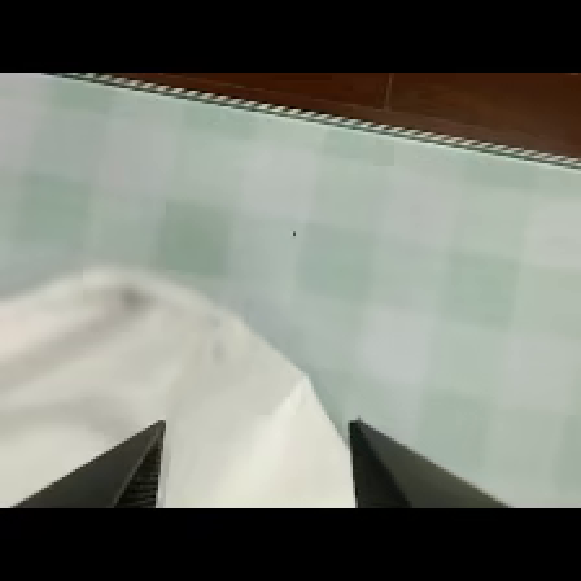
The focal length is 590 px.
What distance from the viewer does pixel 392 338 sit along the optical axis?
33.3 centimetres

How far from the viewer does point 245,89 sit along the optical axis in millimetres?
346

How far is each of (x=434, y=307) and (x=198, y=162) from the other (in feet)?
0.52

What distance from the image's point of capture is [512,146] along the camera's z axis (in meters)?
0.34

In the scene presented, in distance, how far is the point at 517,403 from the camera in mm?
332

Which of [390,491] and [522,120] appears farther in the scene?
[522,120]

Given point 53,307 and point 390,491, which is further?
point 53,307

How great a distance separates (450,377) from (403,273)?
0.209 feet

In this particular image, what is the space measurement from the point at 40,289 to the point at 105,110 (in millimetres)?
108

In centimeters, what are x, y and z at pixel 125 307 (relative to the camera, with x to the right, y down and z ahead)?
(-7.1, -0.9, 33.3)

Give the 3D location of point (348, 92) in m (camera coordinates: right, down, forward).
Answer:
(0.056, -0.134, 0.346)

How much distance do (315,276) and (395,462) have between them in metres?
0.19

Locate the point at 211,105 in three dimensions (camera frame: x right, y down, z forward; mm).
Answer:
(-23, -126, 342)

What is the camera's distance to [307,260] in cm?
33.5

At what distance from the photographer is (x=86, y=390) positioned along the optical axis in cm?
33.1

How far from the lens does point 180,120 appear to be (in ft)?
1.11

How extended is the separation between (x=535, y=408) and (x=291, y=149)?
0.20 meters

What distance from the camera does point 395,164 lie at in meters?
0.34

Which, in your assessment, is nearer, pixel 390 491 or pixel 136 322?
pixel 390 491

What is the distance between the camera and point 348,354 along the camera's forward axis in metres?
0.33

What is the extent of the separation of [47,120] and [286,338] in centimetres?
18.4
